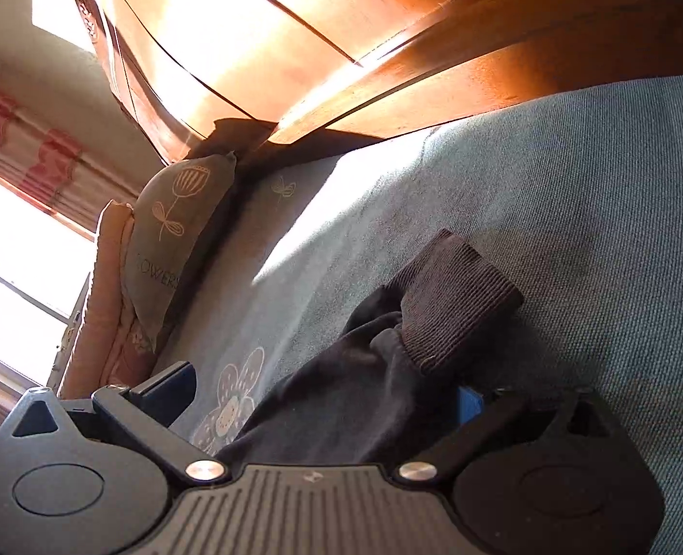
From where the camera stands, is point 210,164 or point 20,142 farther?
point 20,142

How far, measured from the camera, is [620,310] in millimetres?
92

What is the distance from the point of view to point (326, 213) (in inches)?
13.58

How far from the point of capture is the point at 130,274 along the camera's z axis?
690mm

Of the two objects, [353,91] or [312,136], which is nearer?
[353,91]

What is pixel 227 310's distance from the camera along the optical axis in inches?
18.53

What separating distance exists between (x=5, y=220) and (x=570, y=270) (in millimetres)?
2923

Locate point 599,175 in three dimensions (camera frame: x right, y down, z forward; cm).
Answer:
(10.8, -4.3, 11.8)

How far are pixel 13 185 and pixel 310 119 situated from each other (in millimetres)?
2429

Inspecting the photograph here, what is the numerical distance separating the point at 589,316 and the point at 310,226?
11.51 inches

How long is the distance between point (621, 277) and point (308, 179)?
40.0 centimetres

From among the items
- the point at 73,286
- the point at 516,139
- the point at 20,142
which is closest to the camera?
the point at 516,139

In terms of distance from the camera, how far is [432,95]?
24.0cm

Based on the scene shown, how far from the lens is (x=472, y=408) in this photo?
96mm

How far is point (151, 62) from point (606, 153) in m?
0.655

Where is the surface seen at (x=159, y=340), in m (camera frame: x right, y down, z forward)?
(-0.379, 0.132, 0.677)

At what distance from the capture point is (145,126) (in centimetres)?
104.2

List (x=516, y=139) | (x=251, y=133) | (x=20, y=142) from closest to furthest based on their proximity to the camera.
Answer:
(x=516, y=139)
(x=251, y=133)
(x=20, y=142)

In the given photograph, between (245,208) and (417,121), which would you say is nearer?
(417,121)

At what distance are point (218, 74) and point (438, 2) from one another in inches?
12.82

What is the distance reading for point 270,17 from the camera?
9.49 inches

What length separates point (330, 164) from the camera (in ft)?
1.338

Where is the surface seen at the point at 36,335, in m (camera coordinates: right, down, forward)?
(-2.226, 0.424, 1.925)
